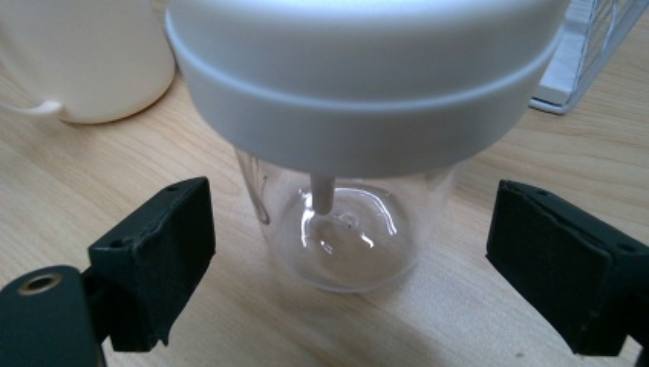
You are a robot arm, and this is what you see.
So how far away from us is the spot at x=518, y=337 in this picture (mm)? Around 123 mm.
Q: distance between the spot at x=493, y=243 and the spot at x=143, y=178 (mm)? Around 165 mm.
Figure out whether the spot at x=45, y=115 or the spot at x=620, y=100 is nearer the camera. The spot at x=45, y=115.
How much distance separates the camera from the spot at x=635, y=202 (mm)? Around 160 mm.
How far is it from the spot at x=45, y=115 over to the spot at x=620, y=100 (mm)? Around 337 mm.
